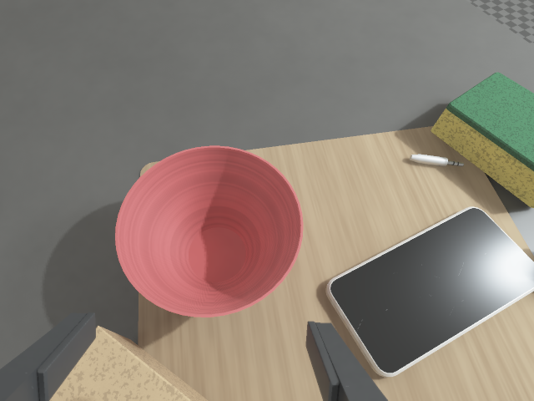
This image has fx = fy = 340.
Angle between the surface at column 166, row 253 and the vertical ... 33°
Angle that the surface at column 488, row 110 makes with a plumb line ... 90°
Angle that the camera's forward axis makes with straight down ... 29°
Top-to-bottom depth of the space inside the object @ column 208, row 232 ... 6cm
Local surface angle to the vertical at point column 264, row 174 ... 24°
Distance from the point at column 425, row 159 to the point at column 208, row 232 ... 19cm
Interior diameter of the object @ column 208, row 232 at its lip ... 11cm
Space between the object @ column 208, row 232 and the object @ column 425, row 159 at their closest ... 14cm
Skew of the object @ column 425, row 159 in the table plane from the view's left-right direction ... 9°
